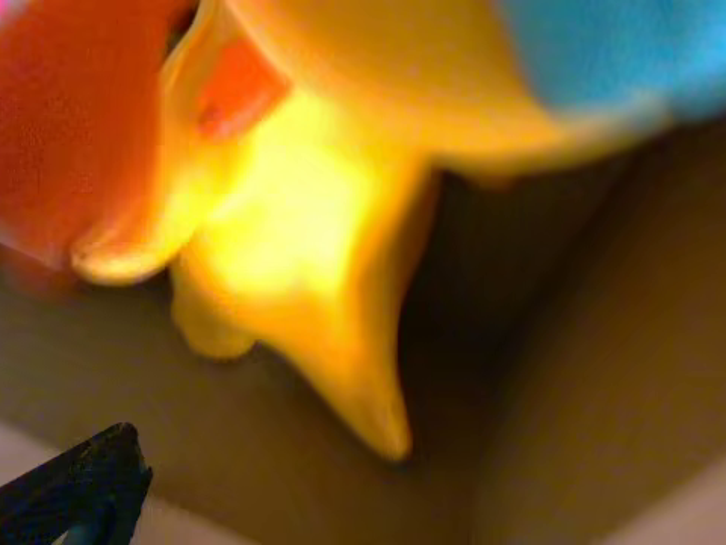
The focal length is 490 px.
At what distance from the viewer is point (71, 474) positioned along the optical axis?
76 mm

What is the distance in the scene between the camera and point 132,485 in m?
0.092

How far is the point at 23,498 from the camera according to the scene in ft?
0.221

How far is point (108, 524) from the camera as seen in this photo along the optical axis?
0.280 ft
